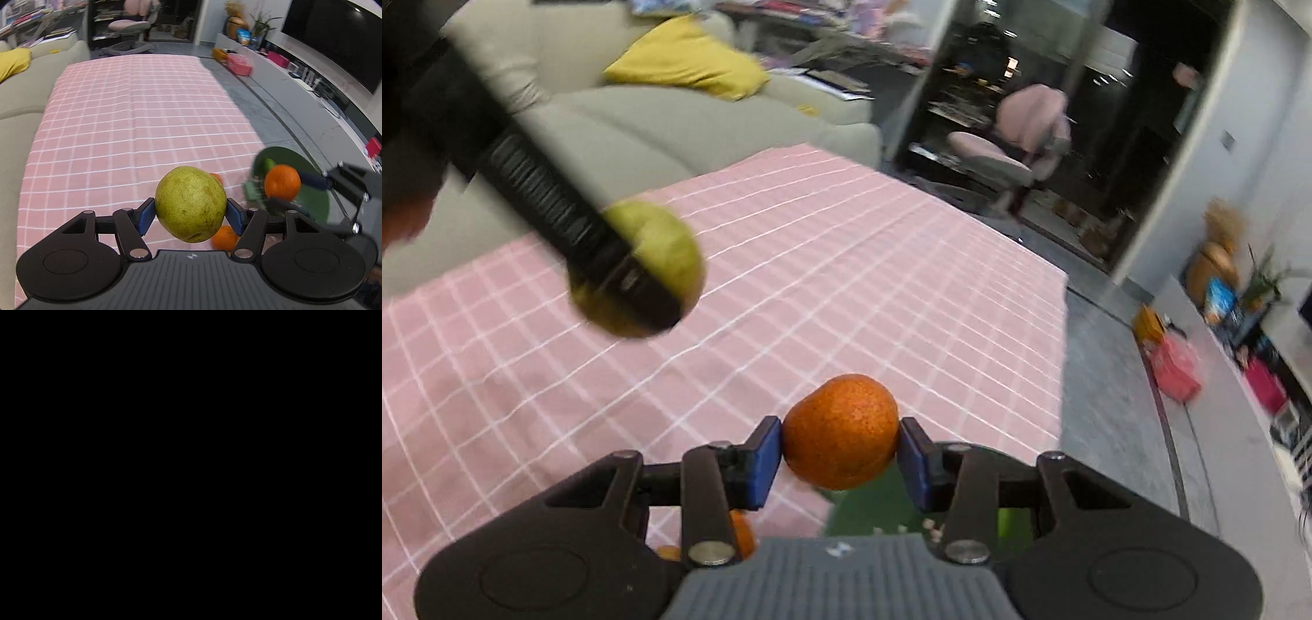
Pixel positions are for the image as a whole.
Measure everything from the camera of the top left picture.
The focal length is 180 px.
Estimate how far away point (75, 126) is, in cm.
39.0
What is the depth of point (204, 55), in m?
2.151
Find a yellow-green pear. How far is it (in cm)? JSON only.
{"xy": [190, 203], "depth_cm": 12.0}
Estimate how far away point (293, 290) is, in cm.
3.8
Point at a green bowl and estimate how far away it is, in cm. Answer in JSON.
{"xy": [313, 207], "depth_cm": 31.7}
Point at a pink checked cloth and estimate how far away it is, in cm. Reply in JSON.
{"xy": [134, 124], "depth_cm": 43.3}
